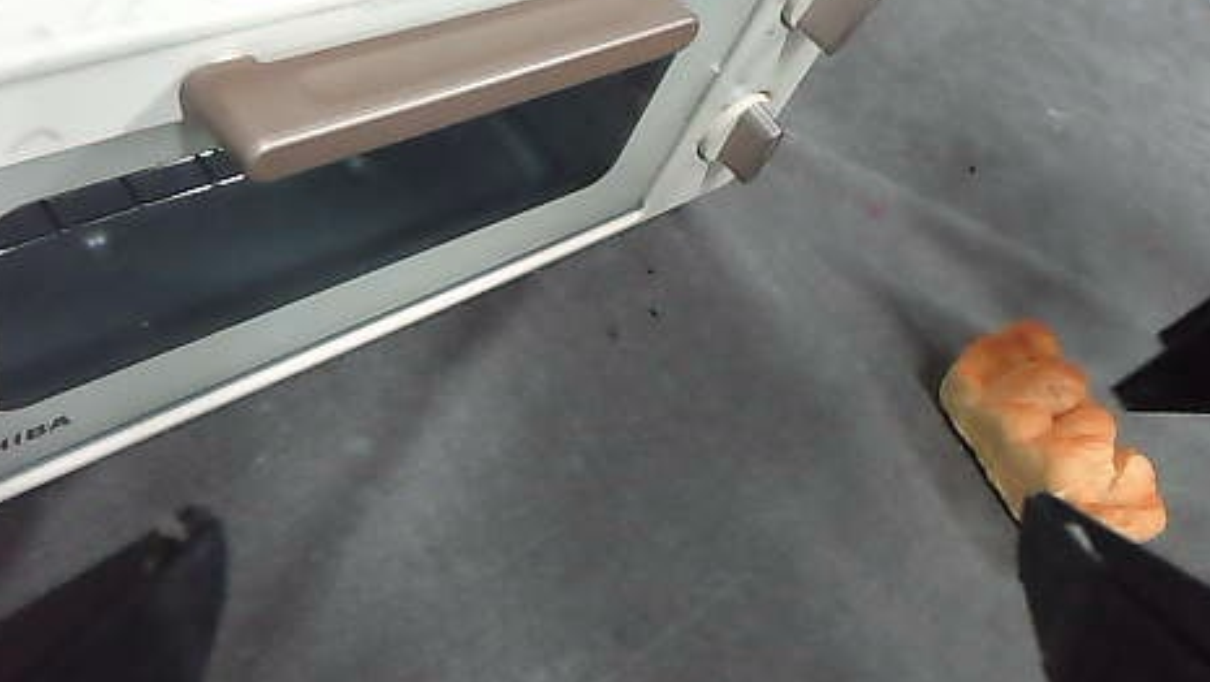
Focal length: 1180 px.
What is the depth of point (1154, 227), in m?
0.69
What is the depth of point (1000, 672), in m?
0.46
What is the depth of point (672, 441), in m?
0.47
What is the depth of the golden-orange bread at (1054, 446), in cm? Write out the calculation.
Physical size ≈ 5.5 cm
Endpoints: (997, 489), (1104, 409)
Apparent size = sqrt((1104 - 997)^2 + (489 - 409)^2) = 134 px
Depth = focal length * physical size / apparent size = 1180 * 5.5 / 134 = 48.4 cm
